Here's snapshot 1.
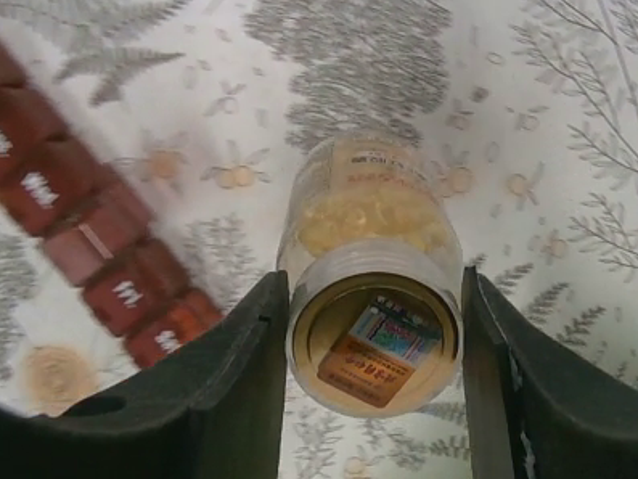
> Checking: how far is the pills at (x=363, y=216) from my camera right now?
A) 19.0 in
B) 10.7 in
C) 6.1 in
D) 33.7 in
C
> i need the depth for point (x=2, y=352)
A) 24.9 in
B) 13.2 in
B
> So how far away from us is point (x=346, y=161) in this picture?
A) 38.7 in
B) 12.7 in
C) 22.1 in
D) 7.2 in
D
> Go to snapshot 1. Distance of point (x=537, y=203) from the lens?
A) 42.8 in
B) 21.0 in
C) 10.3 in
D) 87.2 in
C
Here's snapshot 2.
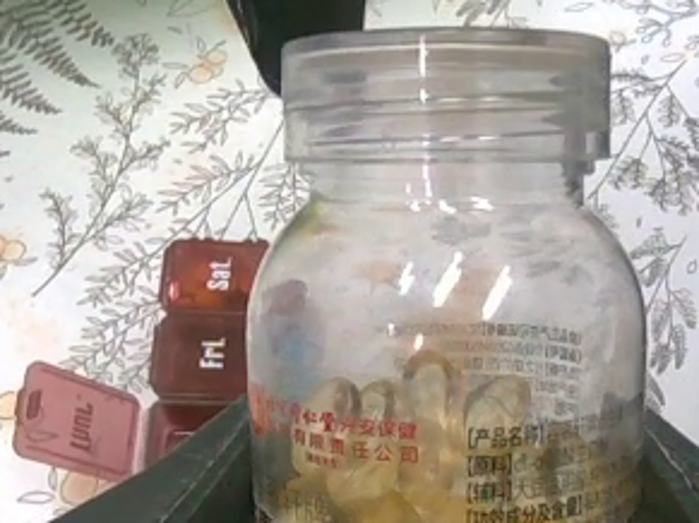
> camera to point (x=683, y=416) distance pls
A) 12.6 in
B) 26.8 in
A
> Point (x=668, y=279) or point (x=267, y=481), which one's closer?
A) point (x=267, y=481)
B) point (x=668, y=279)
A
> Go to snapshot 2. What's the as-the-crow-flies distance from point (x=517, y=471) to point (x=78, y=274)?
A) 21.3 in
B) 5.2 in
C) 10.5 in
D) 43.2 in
C
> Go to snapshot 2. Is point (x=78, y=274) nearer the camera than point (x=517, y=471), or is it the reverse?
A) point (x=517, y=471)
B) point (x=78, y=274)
A
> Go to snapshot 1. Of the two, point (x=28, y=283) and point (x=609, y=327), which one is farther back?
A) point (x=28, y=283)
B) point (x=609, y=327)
A
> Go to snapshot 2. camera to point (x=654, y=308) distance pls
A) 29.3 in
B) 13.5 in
B
